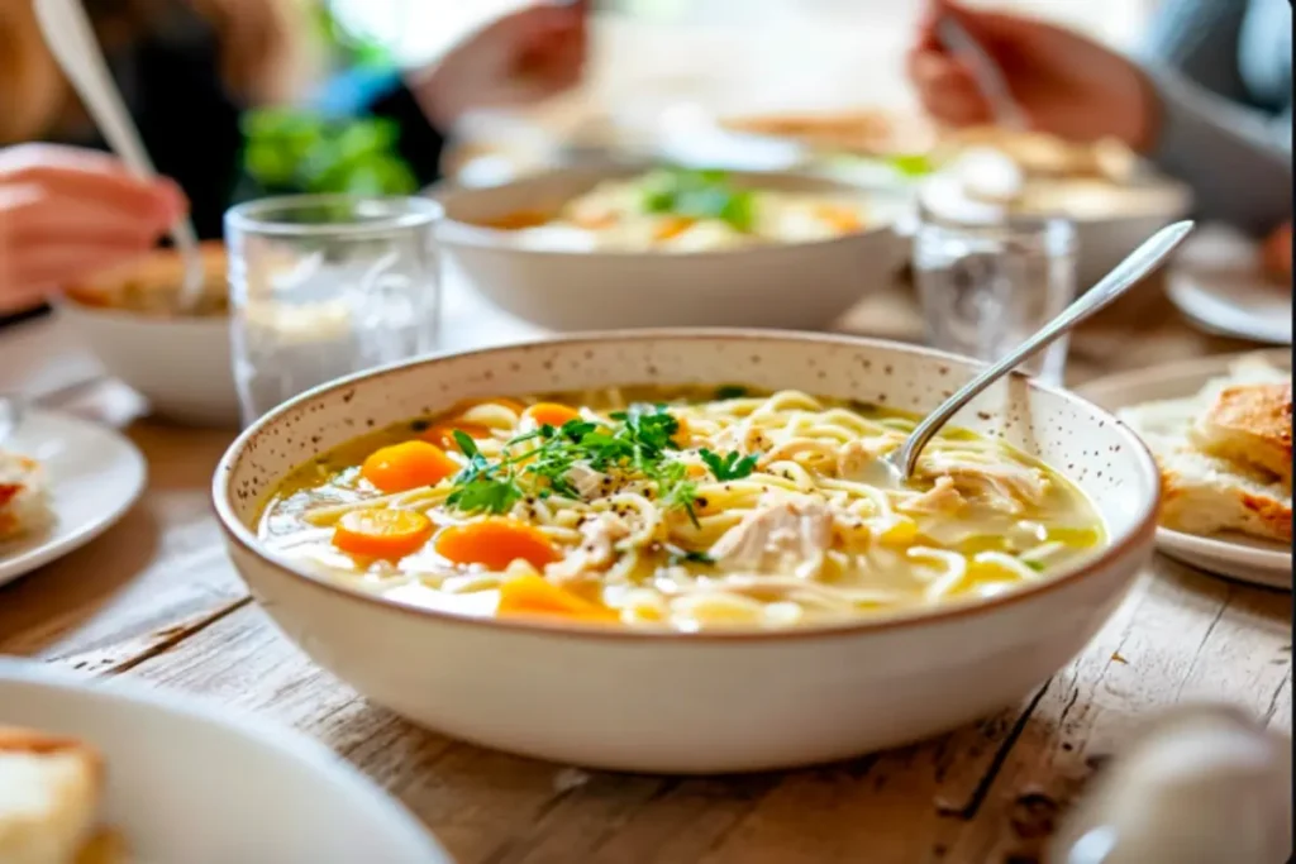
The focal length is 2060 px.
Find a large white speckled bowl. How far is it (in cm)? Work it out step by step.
Position in the image: (719, 667)
Opposite edges: (239, 571), (1134, 571)
Size in the image = 1134 - 239 = 895 px
Actual size ~ 18.3 cm
Distance = focal length * actual size / size in the image = 2060 * 18.3 / 895 = 42.1 cm
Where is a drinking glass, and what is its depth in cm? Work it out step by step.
Position in the image: (327, 289)
Opposite edges: (233, 354), (441, 211)
Size in the image = sqrt((441 - 233)**2 + (354 - 211)**2) = 252 px
Actual size ~ 7.9 cm
Distance = focal length * actual size / size in the image = 2060 * 7.9 / 252 = 64.6 cm
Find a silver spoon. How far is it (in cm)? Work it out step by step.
Position in the image: (1042, 339)
Opposite edges: (886, 464), (1190, 220)
Size in the image = sqrt((1190 - 886)**2 + (464 - 220)**2) = 390 px
Actual size ~ 10.0 cm
Distance = focal length * actual size / size in the image = 2060 * 10.0 / 390 = 52.8 cm
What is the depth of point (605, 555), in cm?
47.3
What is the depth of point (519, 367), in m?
0.588
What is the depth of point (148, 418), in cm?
70.2
